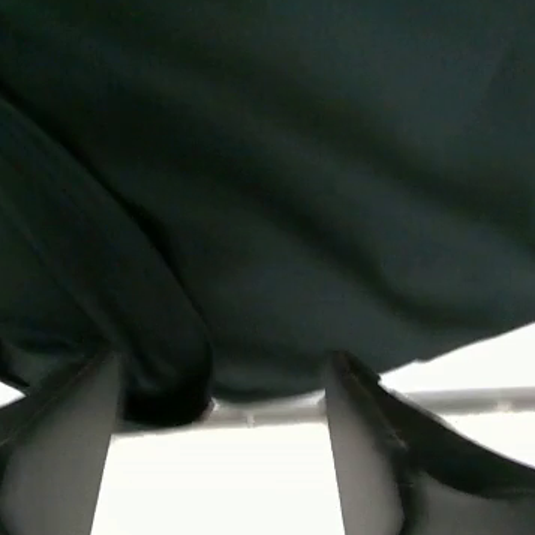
**Question:** I need to center on the shorts at [267, 156]. Shift left or right?
**Answer:** right

**Question:** Give the along-axis distance from the fingertip plane to the shorts at [267, 156]. No need to be exact.
**Answer:** about 71 mm

